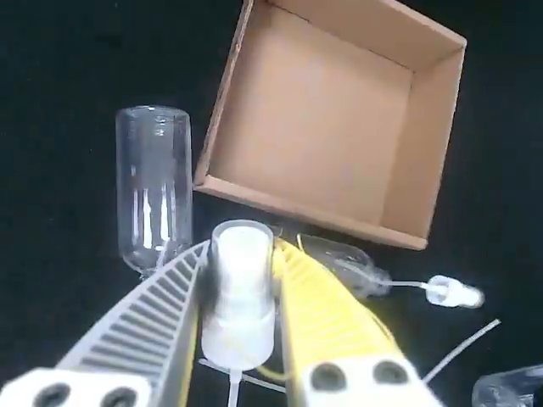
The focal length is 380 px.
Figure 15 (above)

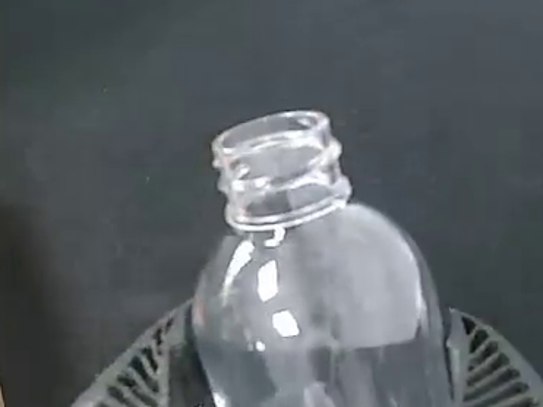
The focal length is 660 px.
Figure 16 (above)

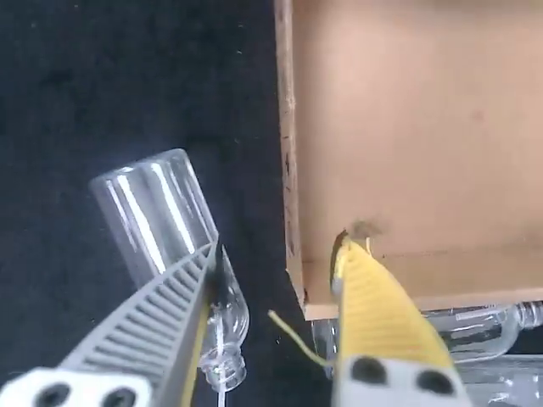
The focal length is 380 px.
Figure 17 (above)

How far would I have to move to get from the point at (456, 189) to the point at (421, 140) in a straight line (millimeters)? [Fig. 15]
61
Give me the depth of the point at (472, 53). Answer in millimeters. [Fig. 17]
200
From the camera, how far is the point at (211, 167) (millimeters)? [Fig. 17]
203
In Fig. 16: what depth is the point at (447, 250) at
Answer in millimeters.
272
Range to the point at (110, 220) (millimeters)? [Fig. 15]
253
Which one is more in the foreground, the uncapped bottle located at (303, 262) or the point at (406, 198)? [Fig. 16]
uncapped bottle located at (303, 262)
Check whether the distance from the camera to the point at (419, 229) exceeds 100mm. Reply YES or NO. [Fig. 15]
YES
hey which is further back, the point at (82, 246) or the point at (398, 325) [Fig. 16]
point at (82, 246)
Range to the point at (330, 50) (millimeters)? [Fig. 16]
353
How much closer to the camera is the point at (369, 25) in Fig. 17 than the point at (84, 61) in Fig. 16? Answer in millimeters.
184
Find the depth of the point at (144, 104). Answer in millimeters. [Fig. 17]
201
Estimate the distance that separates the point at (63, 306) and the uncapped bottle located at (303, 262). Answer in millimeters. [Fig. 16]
206
